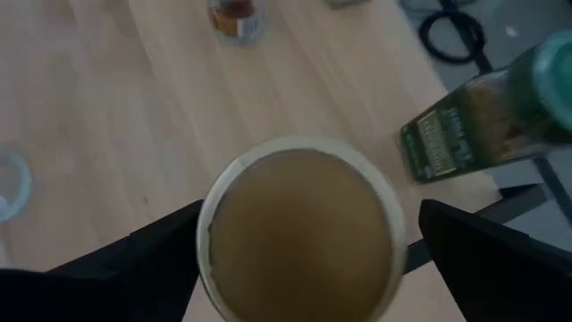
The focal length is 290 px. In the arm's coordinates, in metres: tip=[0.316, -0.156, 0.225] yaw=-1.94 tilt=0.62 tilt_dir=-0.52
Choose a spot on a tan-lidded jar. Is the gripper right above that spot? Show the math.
Tan-lidded jar: pixel (304, 234)
Spot straight below the gripper: (316, 212)
Offset right in the picture ≈ -0.008 m
Offset up in the picture ≈ -0.009 m
Picture right, in the arm's axes = (cos(yaw), sin(yaw)) = (cos(-1.94), sin(-1.94)) = (-0.361, -0.933)
Picture up, in the arm's axes = (-sin(yaw), cos(yaw)) = (0.933, -0.361)
Move = offset right * picture right + offset up * picture up = -0.008 * (-0.361, -0.933) + (-0.009) * (0.933, -0.361) = (-0.006, 0.011) m
Goal = tip + move = (0.316, -0.156) + (-0.006, 0.011) = (0.310, -0.145) m
Length of the move = sqrt((-0.006)^2 + 0.011^2) = 0.013 m
Lined up (within 0.02 m)? 0.013 < 0.02, so yes
